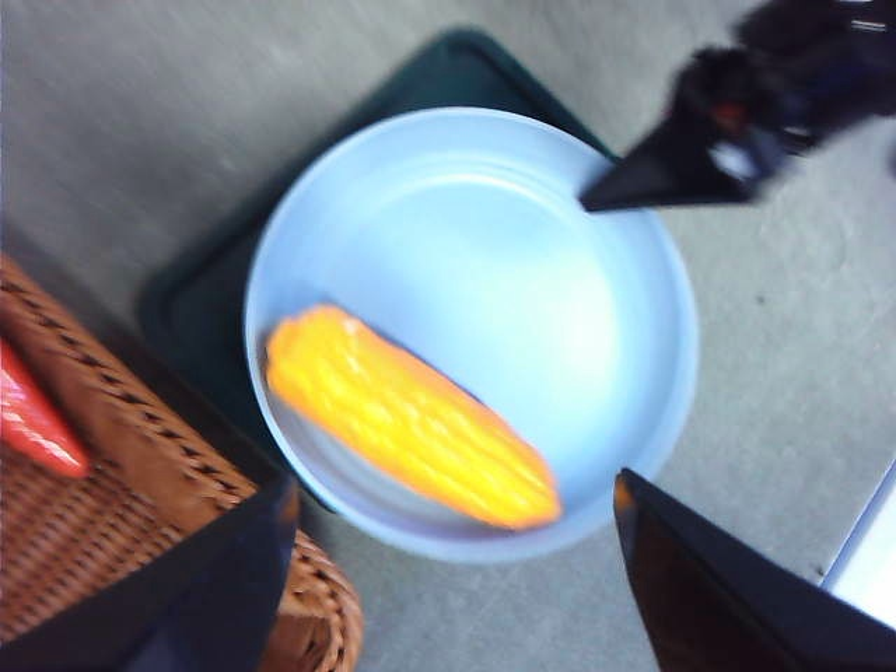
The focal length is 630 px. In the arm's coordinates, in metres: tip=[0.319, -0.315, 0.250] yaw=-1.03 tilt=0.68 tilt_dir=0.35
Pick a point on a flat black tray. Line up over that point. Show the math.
Flat black tray: at (182, 310)
Spot straight below the gripper: (402, 518)
Gap right in the picture: about -0.115 m
Gap up in the picture: about 0.105 m
Picture right, in the arm's axes = (cos(yaw), sin(yaw)) = (cos(-1.03), sin(-1.03)) = (0.515, -0.857)
Picture up, in the arm's axes = (-sin(yaw), cos(yaw)) = (0.857, 0.515)
Move = gap right * picture right + gap up * picture up = -0.115 * (0.515, -0.857) + 0.105 * (0.857, 0.515) = (0.031, 0.153) m
Target = tip + move = (0.319, -0.315) + (0.031, 0.153) = (0.350, -0.162) m
Length of the move = sqrt(0.031^2 + 0.153^2) = 0.156 m
Lined up to begin with (within 0.02 m)? 0.156 >= 0.02, so no
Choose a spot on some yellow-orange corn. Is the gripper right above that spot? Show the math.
Yellow-orange corn: at (408, 416)
Spot straight below the gripper: (402, 518)
Gap right in the picture: about 0.000 m
Gap up in the picture: about 0.042 m
Picture right, in the arm's axes = (cos(yaw), sin(yaw)) = (cos(-1.03), sin(-1.03)) = (0.515, -0.857)
Picture up, in the arm's axes = (-sin(yaw), cos(yaw)) = (0.857, 0.515)
Move = gap right * picture right + gap up * picture up = 0.000 * (0.515, -0.857) + 0.042 * (0.857, 0.515) = (0.036, 0.022) m
Target = tip + move = (0.319, -0.315) + (0.036, 0.022) = (0.355, -0.293) m
Length of the move = sqrt(0.036^2 + 0.022^2) = 0.042 m
Lined up (within 0.02 m)? 0.042 >= 0.02, so no
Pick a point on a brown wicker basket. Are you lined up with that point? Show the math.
Brown wicker basket: at (119, 437)
Spot straight below the gripper: (402, 518)
Gap right in the picture: about -0.125 m
Gap up in the picture: about 0.034 m
Picture right, in the arm's axes = (cos(yaw), sin(yaw)) = (cos(-1.03), sin(-1.03)) = (0.515, -0.857)
Picture up, in the arm's axes = (-sin(yaw), cos(yaw)) = (0.857, 0.515)
Move = gap right * picture right + gap up * picture up = -0.125 * (0.515, -0.857) + 0.034 * (0.857, 0.515) = (-0.035, 0.125) m
Target = tip + move = (0.319, -0.315) + (-0.035, 0.125) = (0.284, -0.190) m
Length of the move = sqrt((-0.035)^2 + 0.125^2) = 0.130 m
Lined up (within 0.02 m)? 0.130 >= 0.02, so no
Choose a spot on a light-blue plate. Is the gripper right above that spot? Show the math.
Light-blue plate: at (560, 280)
Spot straight below the gripper: (402, 518)
Gap right in the picture: about 0.083 m
Gap up in the picture: about 0.123 m
Picture right, in the arm's axes = (cos(yaw), sin(yaw)) = (cos(-1.03), sin(-1.03)) = (0.515, -0.857)
Picture up, in the arm's axes = (-sin(yaw), cos(yaw)) = (0.857, 0.515)
Move = gap right * picture right + gap up * picture up = 0.083 * (0.515, -0.857) + 0.123 * (0.857, 0.515) = (0.148, -0.008) m
Target = tip + move = (0.319, -0.315) + (0.148, -0.008) = (0.467, -0.323) m
Length of the move = sqrt(0.148^2 + (-0.008)^2) = 0.148 m
Lined up (within 0.02 m)? 0.148 >= 0.02, so no
